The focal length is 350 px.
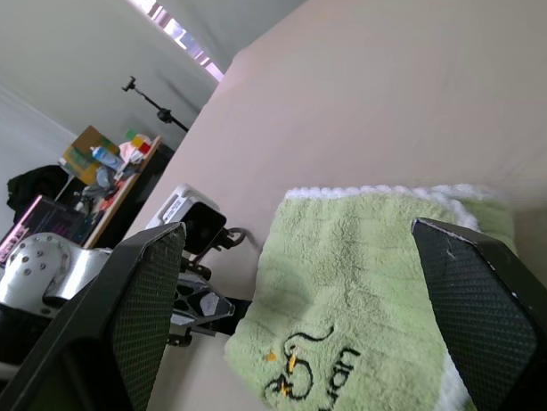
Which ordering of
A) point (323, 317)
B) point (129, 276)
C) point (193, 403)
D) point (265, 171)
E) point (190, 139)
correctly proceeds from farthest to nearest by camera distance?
point (190, 139)
point (265, 171)
point (193, 403)
point (323, 317)
point (129, 276)

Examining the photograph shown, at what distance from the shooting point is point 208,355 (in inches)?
11.26

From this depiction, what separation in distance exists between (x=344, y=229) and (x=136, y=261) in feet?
0.485

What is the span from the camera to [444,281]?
8.6 centimetres

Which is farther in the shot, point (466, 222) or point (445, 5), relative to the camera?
point (445, 5)

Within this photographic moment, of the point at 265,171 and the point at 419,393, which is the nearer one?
the point at 419,393

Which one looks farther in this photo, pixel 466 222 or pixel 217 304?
pixel 217 304

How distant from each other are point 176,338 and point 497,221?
0.205m

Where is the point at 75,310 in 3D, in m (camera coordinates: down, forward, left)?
(0.018, 0.060, 0.034)

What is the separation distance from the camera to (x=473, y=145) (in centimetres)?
20.8

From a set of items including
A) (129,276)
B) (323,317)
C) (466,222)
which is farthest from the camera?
(323,317)

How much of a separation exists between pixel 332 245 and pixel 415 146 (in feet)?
0.325

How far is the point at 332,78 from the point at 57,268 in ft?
1.104

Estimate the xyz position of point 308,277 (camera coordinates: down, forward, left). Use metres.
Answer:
(0.043, 0.212, -0.021)

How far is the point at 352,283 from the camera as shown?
0.186 metres

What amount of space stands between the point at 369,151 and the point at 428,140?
0.050 meters

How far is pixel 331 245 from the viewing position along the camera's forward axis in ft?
0.668

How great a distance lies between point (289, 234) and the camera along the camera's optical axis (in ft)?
0.797

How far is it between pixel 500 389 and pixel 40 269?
31.3cm

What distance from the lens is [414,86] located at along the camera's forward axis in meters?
0.280

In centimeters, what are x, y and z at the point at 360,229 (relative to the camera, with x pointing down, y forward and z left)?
(1.3, 19.4, -4.8)

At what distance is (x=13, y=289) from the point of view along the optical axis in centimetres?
27.1

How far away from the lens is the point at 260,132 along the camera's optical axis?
0.472 m
